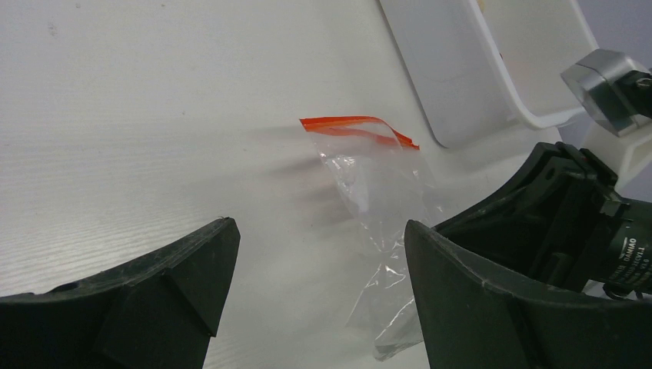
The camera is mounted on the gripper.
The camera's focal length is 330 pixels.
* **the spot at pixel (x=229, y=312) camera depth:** 0.30 m
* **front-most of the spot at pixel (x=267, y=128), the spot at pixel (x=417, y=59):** the spot at pixel (x=267, y=128)
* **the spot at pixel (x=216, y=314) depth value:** 0.13 m
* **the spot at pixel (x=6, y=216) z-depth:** 0.25 m
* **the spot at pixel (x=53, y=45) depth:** 0.29 m
